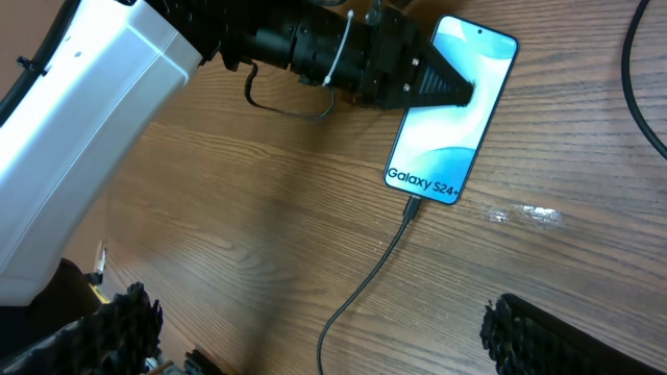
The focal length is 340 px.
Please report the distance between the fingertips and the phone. 26.8cm
